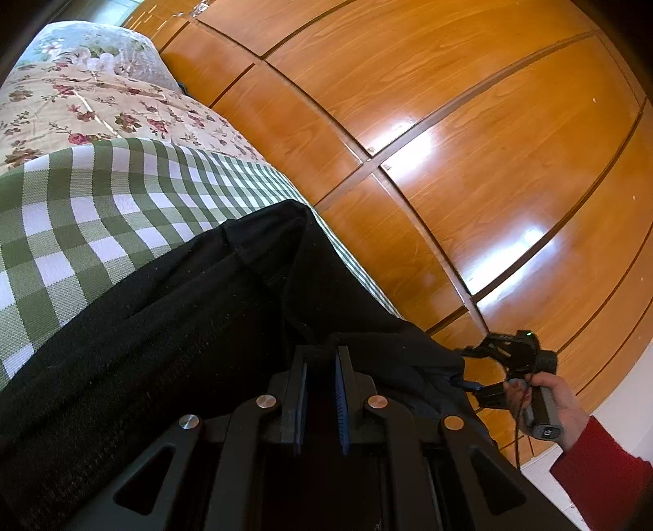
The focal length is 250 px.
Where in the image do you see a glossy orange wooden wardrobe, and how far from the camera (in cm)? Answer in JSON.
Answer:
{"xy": [449, 143], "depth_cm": 42.5}

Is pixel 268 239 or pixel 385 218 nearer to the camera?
pixel 268 239

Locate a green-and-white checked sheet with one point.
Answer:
(82, 213)

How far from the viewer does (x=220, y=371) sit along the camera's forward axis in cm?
10.6

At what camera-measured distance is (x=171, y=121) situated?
0.704 ft

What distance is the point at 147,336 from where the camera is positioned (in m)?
0.075

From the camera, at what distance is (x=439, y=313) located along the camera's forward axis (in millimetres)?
554

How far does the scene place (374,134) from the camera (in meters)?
0.451

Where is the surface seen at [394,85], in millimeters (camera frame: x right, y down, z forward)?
(159, -428, 400)

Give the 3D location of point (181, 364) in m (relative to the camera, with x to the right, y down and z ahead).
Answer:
(-0.056, 0.032, 0.085)

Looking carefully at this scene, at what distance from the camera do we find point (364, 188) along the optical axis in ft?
1.625

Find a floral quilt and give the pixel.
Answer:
[102, 106]

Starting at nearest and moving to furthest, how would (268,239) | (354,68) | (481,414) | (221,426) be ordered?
1. (221,426)
2. (268,239)
3. (354,68)
4. (481,414)

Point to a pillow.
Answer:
(106, 49)

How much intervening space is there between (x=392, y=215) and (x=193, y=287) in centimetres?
47.0

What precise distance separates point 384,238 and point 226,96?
0.523 meters

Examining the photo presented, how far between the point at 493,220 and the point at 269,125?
0.550 meters

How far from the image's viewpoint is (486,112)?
0.374 m

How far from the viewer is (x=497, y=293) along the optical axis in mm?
509

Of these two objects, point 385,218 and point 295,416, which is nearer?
point 295,416

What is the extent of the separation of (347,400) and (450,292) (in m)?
0.541
